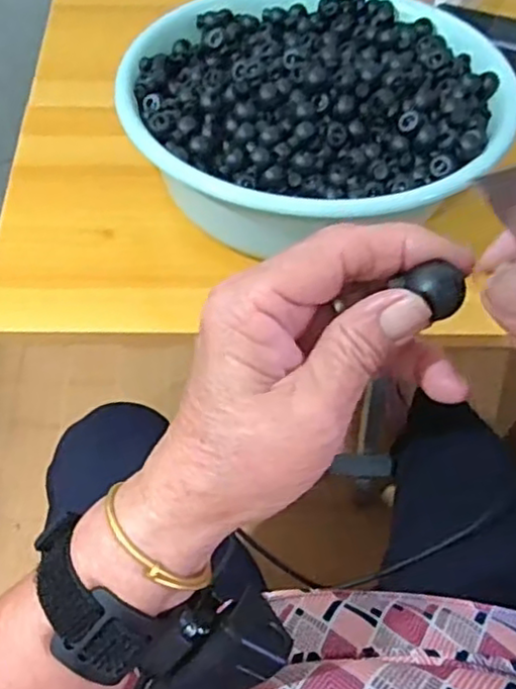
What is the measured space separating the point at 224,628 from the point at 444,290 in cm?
14.1

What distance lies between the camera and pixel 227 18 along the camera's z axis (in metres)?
0.616

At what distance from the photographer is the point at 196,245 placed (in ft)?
1.844

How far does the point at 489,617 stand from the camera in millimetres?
351

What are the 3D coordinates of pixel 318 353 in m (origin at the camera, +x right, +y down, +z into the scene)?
(0.018, 0.004, 0.219)

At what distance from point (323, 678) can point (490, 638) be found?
107mm

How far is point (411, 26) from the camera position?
613mm

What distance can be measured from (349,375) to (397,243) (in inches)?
1.62

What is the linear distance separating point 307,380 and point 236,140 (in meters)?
0.341

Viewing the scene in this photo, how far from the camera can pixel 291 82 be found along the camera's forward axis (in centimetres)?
53.1

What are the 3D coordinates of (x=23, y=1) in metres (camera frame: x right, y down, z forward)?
(-0.298, -0.419, 0.901)

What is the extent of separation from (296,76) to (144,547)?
41.0 centimetres

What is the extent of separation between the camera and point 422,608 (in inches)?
13.79

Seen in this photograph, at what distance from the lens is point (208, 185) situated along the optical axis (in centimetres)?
48.7

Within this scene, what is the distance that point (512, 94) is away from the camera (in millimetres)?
546

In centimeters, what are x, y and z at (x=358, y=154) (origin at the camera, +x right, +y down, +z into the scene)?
(6.7, -12.7, 51.5)

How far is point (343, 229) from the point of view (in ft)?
0.713
